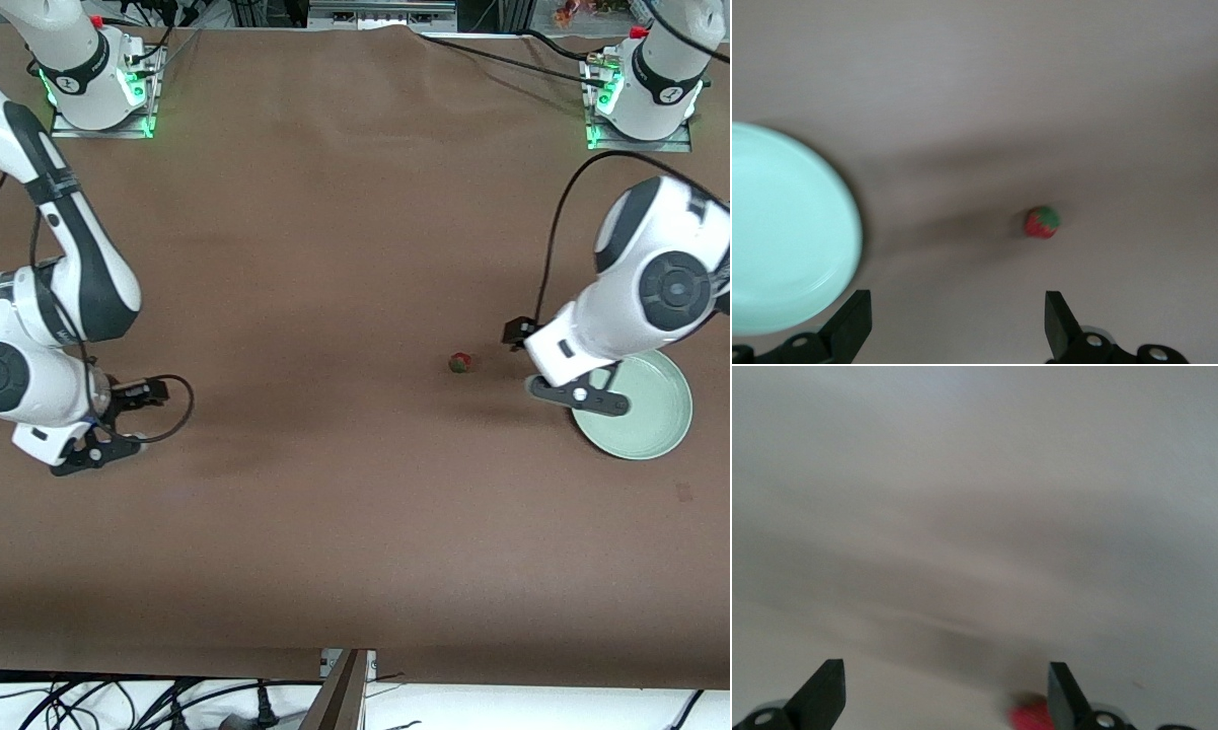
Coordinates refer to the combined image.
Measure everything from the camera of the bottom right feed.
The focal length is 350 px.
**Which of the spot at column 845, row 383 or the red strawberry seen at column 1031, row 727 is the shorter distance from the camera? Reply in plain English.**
Depth-wise, of the spot at column 845, row 383 and the red strawberry seen at column 1031, row 727, the nearer is the spot at column 845, row 383.

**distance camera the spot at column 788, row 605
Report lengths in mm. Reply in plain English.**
The camera sees the spot at column 788, row 605 at a depth of 212 mm.

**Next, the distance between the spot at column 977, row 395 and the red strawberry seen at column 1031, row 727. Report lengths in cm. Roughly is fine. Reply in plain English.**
The spot at column 977, row 395 and the red strawberry seen at column 1031, row 727 sit about 19 cm from each other.

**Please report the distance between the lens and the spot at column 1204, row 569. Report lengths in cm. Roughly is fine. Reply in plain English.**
From the lens, the spot at column 1204, row 569 is about 19 cm away.

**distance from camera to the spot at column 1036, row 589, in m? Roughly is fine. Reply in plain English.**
The spot at column 1036, row 589 appears at a camera distance of 0.20 m.

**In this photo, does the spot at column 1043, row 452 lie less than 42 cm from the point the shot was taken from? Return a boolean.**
true

